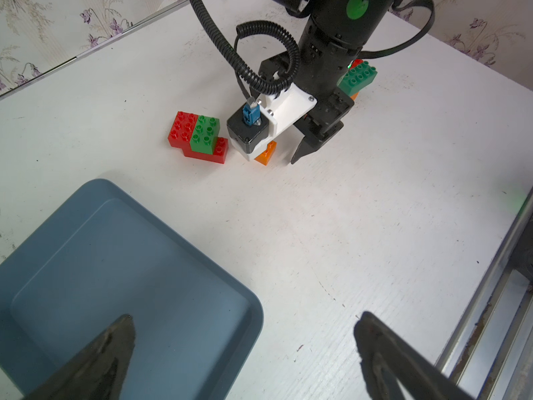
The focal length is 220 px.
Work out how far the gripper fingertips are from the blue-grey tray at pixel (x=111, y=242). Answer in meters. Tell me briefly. From the end effector fingertips to the blue-grey tray at pixel (x=111, y=242) it is 0.269 meters.
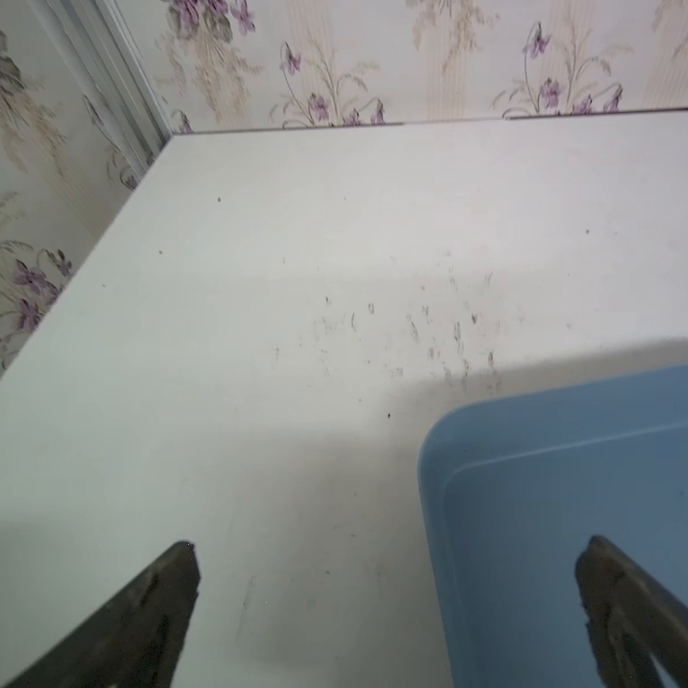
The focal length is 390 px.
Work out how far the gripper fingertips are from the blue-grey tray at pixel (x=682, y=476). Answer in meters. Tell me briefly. From the end effector fingertips to the blue-grey tray at pixel (x=682, y=476) it is 0.148 meters.
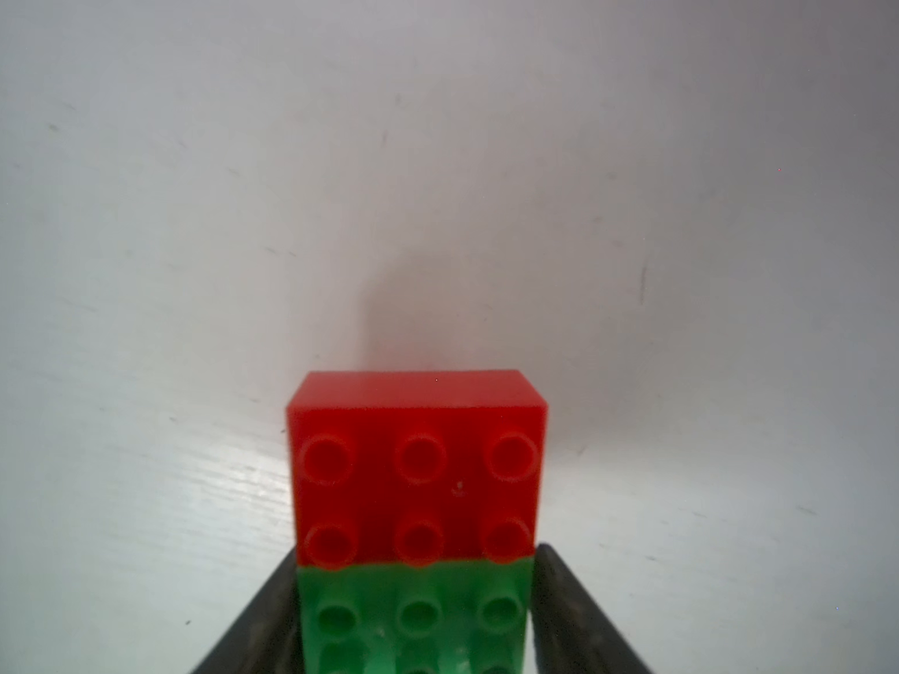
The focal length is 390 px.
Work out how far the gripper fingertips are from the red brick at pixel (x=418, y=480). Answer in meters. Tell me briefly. From the end effector fingertips to the red brick at pixel (x=418, y=480) it is 0.042 meters.
